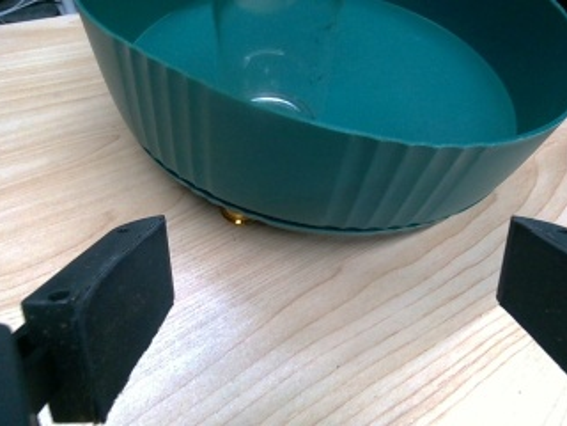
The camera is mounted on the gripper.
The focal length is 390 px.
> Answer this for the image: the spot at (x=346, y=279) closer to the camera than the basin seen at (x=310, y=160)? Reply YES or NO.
NO
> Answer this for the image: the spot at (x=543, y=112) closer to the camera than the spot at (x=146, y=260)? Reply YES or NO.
NO
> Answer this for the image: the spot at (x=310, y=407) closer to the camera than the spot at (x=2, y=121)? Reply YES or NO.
YES
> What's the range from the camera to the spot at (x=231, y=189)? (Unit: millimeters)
About 177 mm
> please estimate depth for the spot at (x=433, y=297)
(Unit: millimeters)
About 202 mm
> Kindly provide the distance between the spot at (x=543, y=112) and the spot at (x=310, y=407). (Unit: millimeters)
About 208 mm
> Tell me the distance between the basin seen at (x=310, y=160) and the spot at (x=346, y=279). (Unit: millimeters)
About 83 mm
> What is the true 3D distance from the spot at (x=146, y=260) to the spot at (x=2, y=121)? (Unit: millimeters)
About 240 mm
